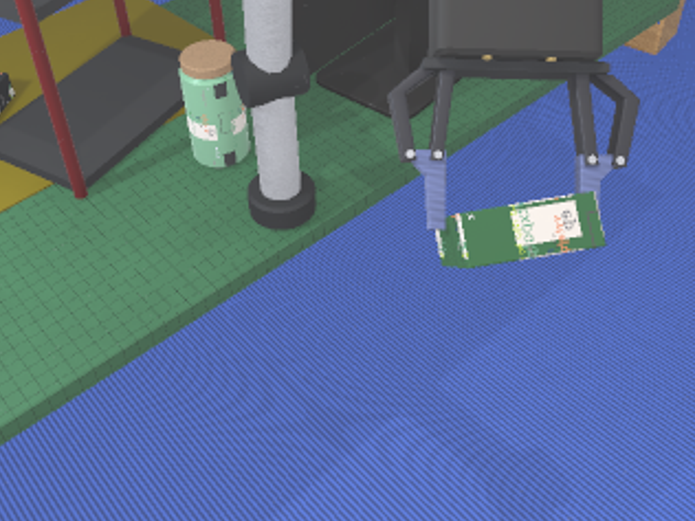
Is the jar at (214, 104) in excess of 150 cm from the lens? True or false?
False

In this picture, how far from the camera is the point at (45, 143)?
Roughly 105.5 cm

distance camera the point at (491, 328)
Roughly 183.0 cm

